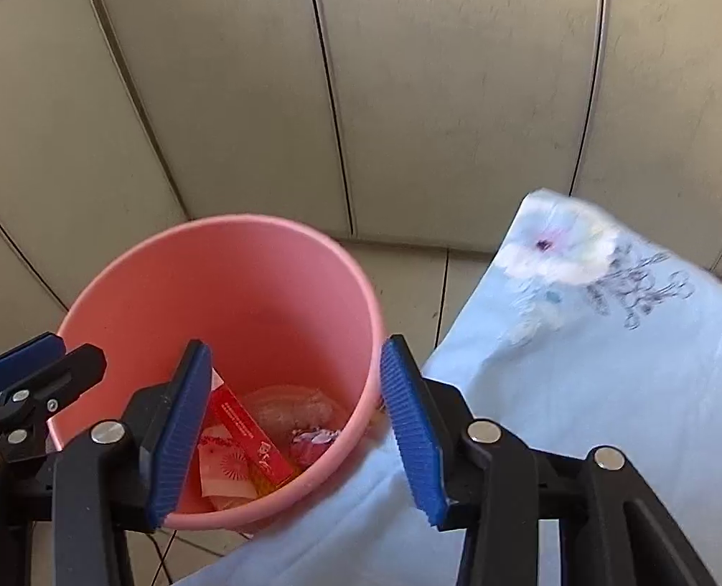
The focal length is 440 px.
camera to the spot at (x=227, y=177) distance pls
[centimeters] 81.5
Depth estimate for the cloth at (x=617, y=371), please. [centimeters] 22.6
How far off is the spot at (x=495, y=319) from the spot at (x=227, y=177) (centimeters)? 70.1
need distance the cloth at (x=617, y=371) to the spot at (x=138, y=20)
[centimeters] 77.6
